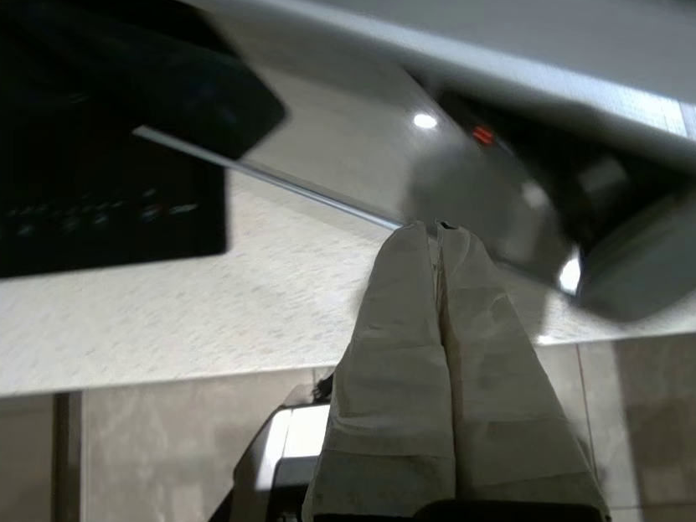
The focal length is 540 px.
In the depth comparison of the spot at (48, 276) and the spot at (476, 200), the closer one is the spot at (476, 200).
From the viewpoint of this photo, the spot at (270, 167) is 45.1 cm away.
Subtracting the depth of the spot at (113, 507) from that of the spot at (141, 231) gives -74.7 cm.
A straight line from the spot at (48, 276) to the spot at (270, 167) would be 22.8 cm long.
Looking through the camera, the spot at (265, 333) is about 43.2 cm away.
